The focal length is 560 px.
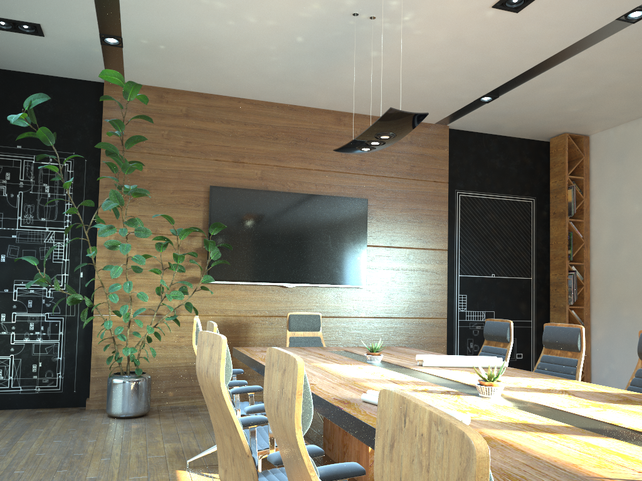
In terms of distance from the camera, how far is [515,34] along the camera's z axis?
5.04 meters

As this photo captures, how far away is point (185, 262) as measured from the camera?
6.52 meters

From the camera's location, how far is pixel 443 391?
9.77 feet

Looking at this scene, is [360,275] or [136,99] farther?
[360,275]

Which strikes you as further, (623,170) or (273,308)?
(623,170)

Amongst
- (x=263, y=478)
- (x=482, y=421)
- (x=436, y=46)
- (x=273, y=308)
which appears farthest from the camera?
(x=273, y=308)

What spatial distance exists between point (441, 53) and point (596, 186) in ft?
12.3

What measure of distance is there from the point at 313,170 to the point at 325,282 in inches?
56.3

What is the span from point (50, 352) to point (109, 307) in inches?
40.1

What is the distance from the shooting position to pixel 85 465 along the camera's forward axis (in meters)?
4.11

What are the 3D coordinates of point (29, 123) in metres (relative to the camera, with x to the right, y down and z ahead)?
(-2.90, -1.42, 5.53)

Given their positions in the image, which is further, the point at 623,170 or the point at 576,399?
the point at 623,170

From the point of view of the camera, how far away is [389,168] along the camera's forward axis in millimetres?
7402

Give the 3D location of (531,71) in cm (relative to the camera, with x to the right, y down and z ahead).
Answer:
(222, -205, 586)

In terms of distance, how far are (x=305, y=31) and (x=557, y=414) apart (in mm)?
4028

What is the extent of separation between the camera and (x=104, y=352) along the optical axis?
6202 millimetres

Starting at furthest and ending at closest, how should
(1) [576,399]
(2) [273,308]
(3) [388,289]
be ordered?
(3) [388,289], (2) [273,308], (1) [576,399]

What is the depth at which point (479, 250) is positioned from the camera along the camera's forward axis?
25.9ft

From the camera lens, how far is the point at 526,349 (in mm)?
8062

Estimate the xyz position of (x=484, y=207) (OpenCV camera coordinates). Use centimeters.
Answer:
(234, -84, 796)

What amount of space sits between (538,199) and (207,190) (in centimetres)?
486

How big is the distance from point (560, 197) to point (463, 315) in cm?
220

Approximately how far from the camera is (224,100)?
676 cm
